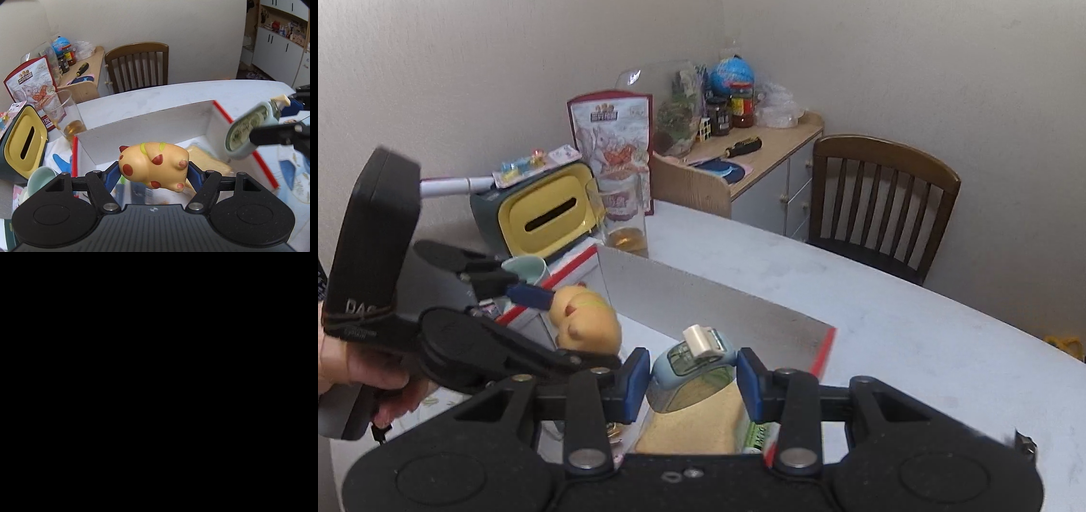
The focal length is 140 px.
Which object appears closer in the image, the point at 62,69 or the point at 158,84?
the point at 62,69

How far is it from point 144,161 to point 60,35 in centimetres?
109.7

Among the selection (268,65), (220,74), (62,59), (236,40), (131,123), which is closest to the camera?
(131,123)

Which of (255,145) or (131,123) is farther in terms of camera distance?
(131,123)

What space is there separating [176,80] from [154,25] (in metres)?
0.530

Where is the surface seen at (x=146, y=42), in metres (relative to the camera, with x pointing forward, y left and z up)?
(0.892, 0.046, 0.610)

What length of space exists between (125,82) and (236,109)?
87.7 centimetres

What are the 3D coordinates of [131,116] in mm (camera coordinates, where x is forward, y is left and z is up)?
(415, 63, 37)

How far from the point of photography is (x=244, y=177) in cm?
8.4

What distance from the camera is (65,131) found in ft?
0.920

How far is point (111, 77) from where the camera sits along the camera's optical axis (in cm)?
97.3

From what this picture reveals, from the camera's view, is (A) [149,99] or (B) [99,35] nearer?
(A) [149,99]

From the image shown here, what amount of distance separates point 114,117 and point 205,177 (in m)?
0.357

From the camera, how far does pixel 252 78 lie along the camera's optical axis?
1975 mm

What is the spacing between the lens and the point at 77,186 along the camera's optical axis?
8.3 centimetres

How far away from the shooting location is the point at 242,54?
2.288m

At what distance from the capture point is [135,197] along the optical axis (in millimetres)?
225

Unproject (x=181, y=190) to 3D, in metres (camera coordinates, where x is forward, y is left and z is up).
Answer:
(0.120, -0.025, -0.055)

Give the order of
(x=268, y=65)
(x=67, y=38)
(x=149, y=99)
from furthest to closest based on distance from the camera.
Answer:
(x=268, y=65), (x=67, y=38), (x=149, y=99)

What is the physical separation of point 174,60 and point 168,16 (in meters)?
0.377

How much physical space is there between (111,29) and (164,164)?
1035 mm

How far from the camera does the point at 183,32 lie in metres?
0.930

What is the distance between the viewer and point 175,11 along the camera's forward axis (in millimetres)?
793
